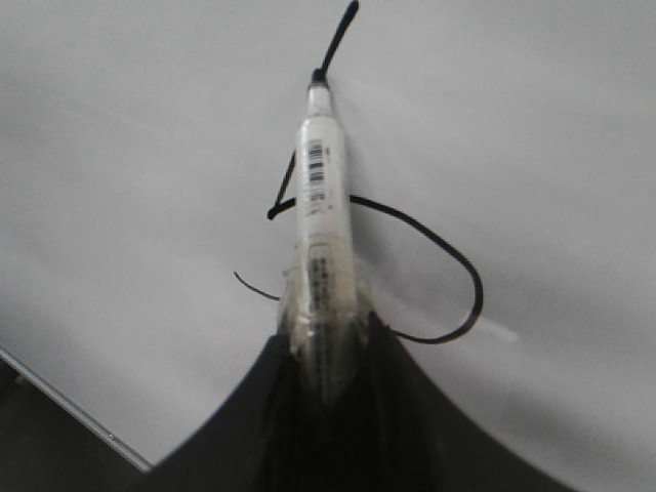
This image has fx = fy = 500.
- How far is the surface at column 206, row 257 from me, looking through this camera?
- 24.1 cm
- Distance from the surface at column 509, row 431 to the surface at column 209, row 334?
- 15.3 cm
- how far is it the surface at column 284, row 269 to the surface at column 206, row 257
- 4.7 cm
- Seen from the camera, which is farther off, the surface at column 284, row 269 or the surface at column 509, row 431?
- the surface at column 284, row 269
- Where along the depth axis is the surface at column 470, row 125, counting from the camera?
- 14.9 cm
- In the actual world, the surface at column 319, row 420 is how far from the surface at column 470, row 125?
- 10.3 cm
- How much distance separates the camera from the surface at column 209, row 334?
- 26.8 cm
- What's the depth to the surface at column 319, row 420?
- 7.8 cm
